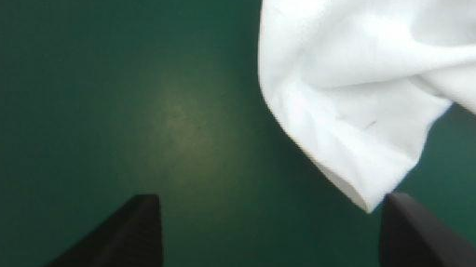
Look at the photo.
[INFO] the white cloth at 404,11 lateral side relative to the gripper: right
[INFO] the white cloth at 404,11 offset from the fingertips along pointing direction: 7.2 centimetres
